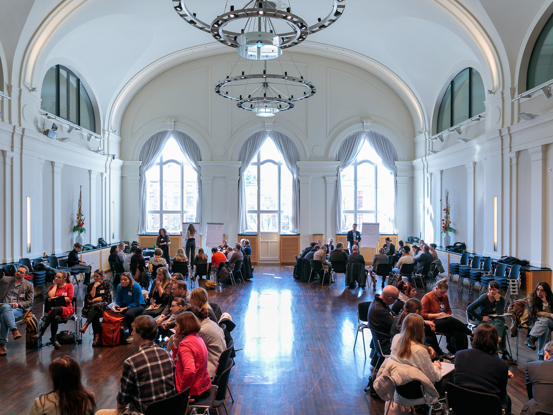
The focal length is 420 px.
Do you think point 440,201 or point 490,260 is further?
point 440,201

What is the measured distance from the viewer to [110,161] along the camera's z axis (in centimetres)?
1445

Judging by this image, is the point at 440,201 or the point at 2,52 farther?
the point at 440,201

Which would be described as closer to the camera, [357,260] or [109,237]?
[357,260]

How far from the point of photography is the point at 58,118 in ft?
35.8

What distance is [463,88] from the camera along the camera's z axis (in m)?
12.4

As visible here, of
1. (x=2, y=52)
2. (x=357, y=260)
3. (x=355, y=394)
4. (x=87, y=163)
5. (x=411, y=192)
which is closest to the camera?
(x=355, y=394)

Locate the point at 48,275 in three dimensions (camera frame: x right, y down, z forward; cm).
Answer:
(-505, 150, 915)

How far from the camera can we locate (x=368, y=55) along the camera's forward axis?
14587mm

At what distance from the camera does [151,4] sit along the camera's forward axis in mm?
11039

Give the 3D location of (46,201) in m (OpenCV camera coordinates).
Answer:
(-5.93, -0.15, 10.65)

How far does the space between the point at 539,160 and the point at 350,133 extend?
769 cm

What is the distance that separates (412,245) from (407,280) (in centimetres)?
196

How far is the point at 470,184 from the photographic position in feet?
37.4

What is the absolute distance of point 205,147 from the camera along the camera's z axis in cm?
1535

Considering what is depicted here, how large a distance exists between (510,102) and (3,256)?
11.6 meters

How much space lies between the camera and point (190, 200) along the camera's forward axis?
1567 centimetres

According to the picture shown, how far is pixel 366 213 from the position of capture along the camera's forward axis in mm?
15778

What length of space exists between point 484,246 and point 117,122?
12629 mm

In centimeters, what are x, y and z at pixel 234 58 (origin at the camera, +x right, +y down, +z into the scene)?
(-155, -548, 1531)

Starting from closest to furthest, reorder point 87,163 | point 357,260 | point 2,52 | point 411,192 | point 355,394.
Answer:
1. point 355,394
2. point 2,52
3. point 357,260
4. point 87,163
5. point 411,192

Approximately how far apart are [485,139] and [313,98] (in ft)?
22.2

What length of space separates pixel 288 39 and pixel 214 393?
5969 mm
